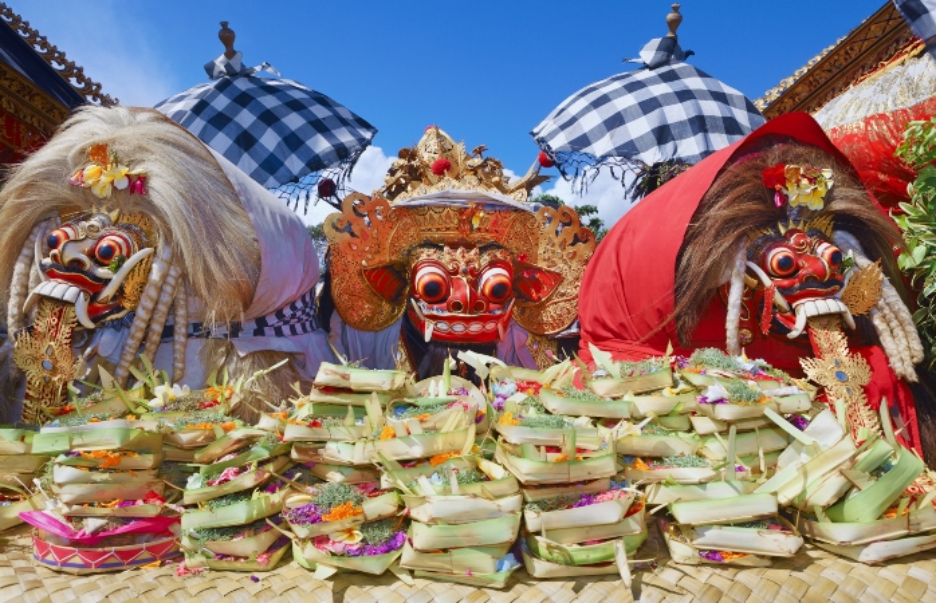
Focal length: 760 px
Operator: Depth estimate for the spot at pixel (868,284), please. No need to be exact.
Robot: approx. 6 ft
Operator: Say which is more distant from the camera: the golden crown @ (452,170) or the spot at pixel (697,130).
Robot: the spot at pixel (697,130)
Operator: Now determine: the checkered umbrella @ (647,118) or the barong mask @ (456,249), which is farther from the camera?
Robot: the checkered umbrella
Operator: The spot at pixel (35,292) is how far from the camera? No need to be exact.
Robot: approx. 6 ft
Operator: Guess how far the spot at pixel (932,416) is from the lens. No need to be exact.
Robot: approx. 6 ft
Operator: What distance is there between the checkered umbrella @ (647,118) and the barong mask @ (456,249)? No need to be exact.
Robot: approx. 4 ft
